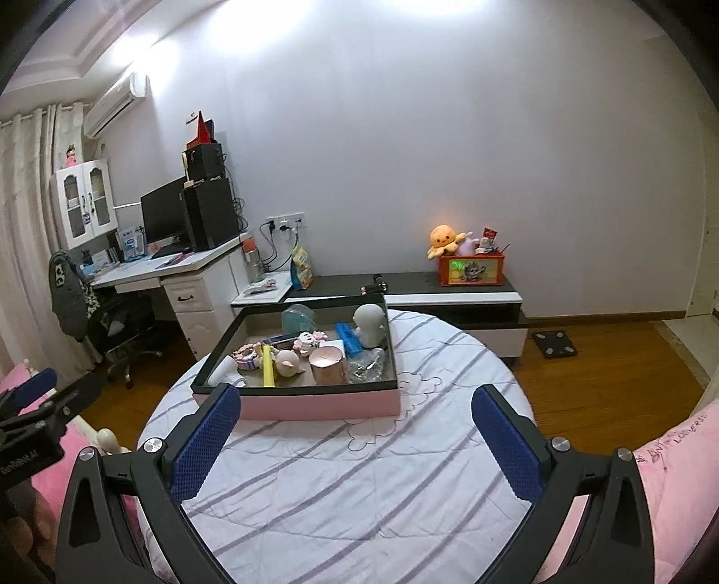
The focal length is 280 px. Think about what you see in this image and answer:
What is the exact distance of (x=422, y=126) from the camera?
3.808 feet

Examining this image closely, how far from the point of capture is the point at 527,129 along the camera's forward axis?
3.397ft

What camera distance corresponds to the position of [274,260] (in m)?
1.628

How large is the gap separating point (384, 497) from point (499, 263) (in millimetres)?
1259

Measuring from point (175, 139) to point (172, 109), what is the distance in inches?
9.98

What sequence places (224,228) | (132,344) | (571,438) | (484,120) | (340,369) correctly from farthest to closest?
(132,344) > (224,228) > (484,120) > (571,438) > (340,369)

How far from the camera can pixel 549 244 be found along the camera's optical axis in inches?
51.26

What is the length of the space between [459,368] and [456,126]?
4.318ft

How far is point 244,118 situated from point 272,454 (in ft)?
5.535

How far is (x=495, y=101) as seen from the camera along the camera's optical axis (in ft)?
3.294

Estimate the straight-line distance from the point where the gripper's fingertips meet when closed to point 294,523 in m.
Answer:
0.198

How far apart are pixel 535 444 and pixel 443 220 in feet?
4.820

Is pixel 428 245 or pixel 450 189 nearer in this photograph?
pixel 450 189

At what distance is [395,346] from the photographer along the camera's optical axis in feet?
1.476

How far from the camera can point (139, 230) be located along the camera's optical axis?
1.684 metres

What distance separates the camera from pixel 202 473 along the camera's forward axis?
0.069 meters

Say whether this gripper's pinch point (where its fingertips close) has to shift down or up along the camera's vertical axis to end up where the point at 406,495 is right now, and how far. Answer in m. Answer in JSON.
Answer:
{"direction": "down", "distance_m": 0.147}

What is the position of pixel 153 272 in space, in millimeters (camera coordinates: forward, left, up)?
(1186, 1064, 191)

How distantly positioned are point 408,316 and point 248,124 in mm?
1486

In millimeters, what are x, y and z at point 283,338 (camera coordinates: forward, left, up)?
(458, 119, -52)

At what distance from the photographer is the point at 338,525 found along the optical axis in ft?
0.662

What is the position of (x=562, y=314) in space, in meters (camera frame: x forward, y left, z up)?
(1.467, -1.393, -0.039)

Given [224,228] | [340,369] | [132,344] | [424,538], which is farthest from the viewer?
[132,344]

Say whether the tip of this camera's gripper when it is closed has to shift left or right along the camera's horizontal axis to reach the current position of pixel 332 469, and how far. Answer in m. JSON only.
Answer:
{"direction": "left", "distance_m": 0.024}

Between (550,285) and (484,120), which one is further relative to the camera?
(550,285)

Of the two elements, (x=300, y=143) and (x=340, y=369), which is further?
(x=300, y=143)

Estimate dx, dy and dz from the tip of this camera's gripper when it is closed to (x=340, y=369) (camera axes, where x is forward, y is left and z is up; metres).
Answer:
(0.229, 0.018, -0.043)
